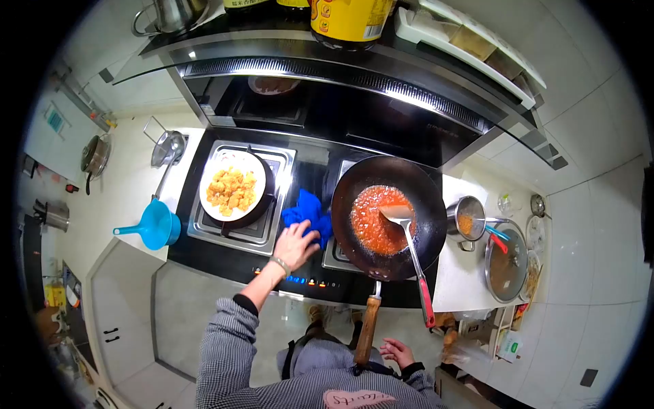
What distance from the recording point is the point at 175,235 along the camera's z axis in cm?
50.2

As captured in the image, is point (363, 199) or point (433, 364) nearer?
point (363, 199)

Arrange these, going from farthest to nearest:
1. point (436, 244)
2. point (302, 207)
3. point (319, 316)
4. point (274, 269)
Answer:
point (319, 316), point (302, 207), point (436, 244), point (274, 269)

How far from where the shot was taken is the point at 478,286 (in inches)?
25.19

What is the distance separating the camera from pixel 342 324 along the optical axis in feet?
4.034

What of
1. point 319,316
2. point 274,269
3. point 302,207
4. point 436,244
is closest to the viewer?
point 274,269

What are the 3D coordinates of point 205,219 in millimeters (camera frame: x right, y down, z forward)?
(-422, 14, 568)

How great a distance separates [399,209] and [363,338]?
1.180ft

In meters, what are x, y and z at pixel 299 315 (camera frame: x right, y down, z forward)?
(-0.257, 0.665, 1.265)

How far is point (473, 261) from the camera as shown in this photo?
654 mm

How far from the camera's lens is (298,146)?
0.657 metres

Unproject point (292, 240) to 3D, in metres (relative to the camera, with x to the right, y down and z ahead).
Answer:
(-0.120, 0.064, 0.534)

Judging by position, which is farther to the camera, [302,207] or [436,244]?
[302,207]

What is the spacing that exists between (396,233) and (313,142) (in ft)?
1.291

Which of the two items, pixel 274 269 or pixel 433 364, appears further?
pixel 433 364

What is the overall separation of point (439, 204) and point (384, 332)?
117.5cm

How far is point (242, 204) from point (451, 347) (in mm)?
1262

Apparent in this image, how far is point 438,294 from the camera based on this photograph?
0.615m

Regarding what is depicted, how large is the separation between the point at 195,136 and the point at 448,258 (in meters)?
1.008

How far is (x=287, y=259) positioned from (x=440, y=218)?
0.425 meters

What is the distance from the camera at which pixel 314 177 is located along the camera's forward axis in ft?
2.068

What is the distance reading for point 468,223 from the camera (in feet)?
1.962

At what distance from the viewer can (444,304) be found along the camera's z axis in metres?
0.613
